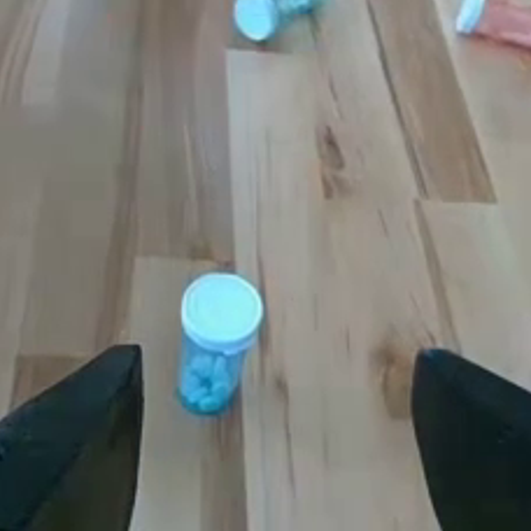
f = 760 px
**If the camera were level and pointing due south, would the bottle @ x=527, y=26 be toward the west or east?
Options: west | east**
west

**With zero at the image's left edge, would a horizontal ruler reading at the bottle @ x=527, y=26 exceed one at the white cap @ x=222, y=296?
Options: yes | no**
yes

